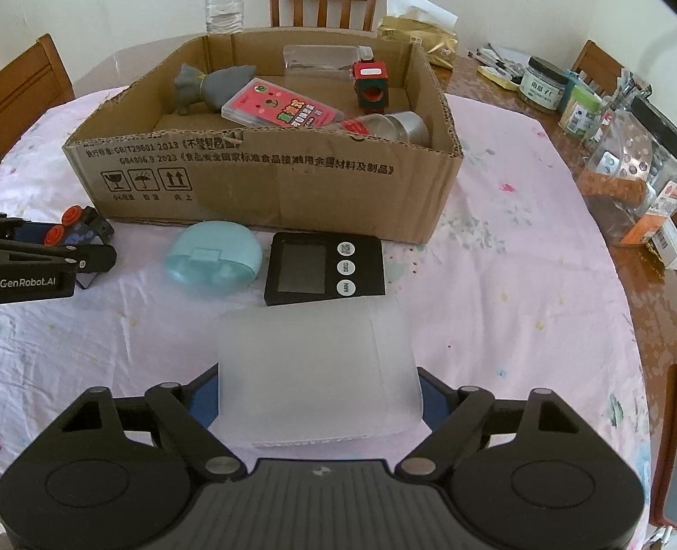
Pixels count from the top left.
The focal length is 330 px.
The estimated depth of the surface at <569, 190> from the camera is 28.8 centimeters.
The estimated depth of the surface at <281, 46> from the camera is 31.0 centimeters.
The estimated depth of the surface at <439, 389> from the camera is 10.7 centimeters.
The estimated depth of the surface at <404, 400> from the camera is 11.6 centimeters.
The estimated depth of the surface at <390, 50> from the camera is 30.7 centimeters.
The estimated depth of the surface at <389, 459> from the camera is 14.5 centimeters.
